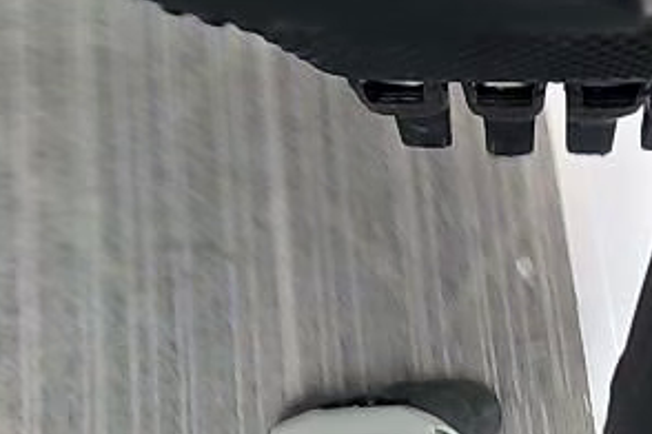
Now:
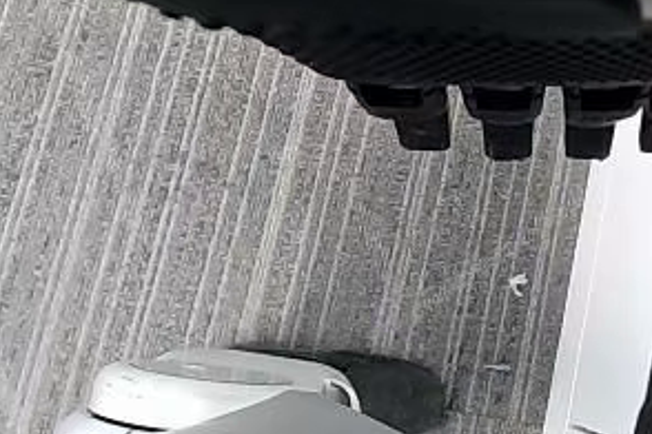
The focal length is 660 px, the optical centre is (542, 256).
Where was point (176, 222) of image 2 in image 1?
[192, 307]
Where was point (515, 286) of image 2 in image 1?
[523, 272]
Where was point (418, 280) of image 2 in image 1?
[436, 293]
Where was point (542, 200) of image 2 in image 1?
[524, 186]
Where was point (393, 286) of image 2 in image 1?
[415, 307]
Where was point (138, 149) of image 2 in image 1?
[132, 250]
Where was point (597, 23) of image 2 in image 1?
on the gripper
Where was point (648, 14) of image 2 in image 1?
on the gripper
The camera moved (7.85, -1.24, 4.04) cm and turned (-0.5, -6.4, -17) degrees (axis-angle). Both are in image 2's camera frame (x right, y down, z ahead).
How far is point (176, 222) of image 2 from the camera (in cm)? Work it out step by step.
In image 1: (192, 307)
Lens distortion: small
With the camera's turn undone = (192, 307) rotated by (0.5, 6.4, 17) degrees = (282, 210)
Shift in x = 282 - 176 = 106 px
Pixels from centre = 282 - 542 = -260 px
Depth = (focal length × move right - pixels from centre × move ahead) / shift = (660 × 7.85 - (-260) × 4.04) / 106 = (5181 - (-1050.4)) / 106 = 6231.4 / 106 = 58.8 cm
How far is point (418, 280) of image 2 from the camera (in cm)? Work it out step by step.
In image 1: (436, 293)
Lens distortion: small
With the camera's turn undone = (436, 293) rotated by (0.5, 6.4, 17) degrees = (504, 265)
Shift in x = 504 - 418 = 86 px
Pixels from centre = 504 - 542 = -38 px
Depth = (focal length × move right - pixels from centre × move ahead) / shift = (660 × 7.85 - (-38) × 4.04) / 86 = (5181 - (-153.52)) / 86 = 5334.52 / 86 = 62.0 cm
